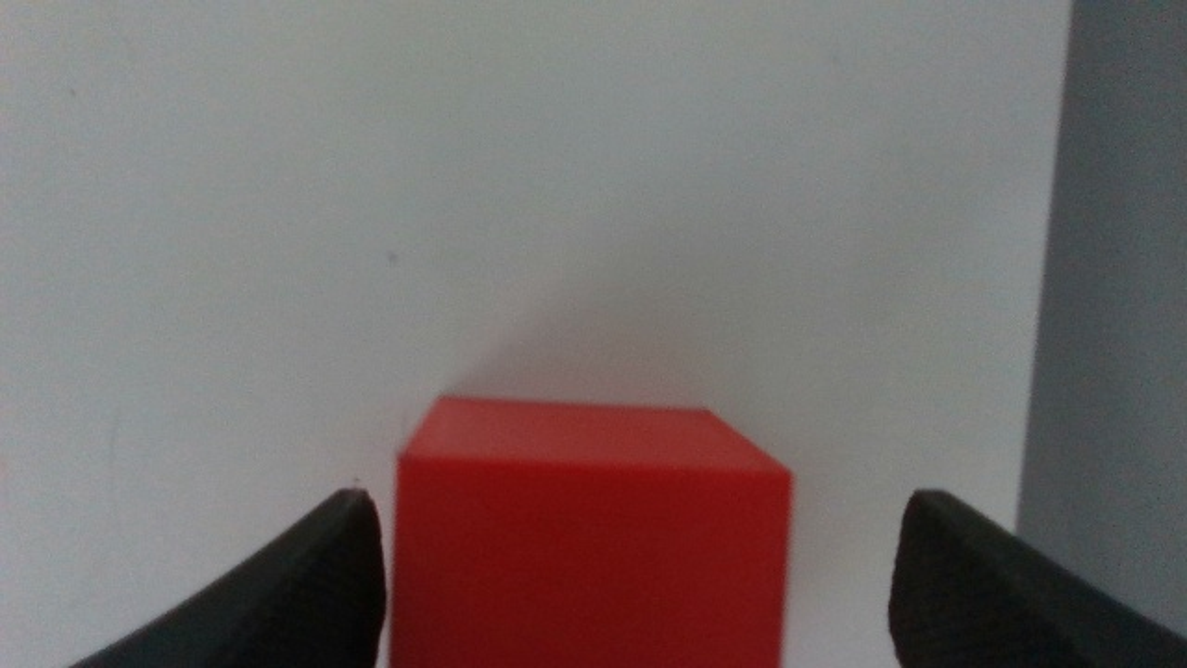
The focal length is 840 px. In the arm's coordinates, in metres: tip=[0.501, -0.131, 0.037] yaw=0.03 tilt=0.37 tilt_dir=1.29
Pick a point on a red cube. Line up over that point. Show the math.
Red cube: pixel (594, 548)
Going straight down, the gripper lands at: (632, 564)
Offset right in the picture ≈ -0.006 m
Offset up in the picture ≈ 0.004 m
Picture right, in the arm's axes = (cos(yaw), sin(yaw)) = (cos(0.03), sin(0.03)) = (1.000, 0.030)
Picture up, in the arm's axes = (-sin(yaw), cos(yaw)) = (-0.030, 1.000)
Move = offset right · picture right + offset up · picture up = -0.006 · (1.000, 0.030) + 0.004 · (-0.030, 1.000) = (-0.006, 0.004) m
Goal = tip + move = (0.501, -0.131) + (-0.006, 0.004) = (0.495, -0.127) m
Length of the move = √((-0.006)² + 0.004²) = 0.007 m
Lined up to begin with (within 0.02 m)? 0.007 < 0.02, so yes
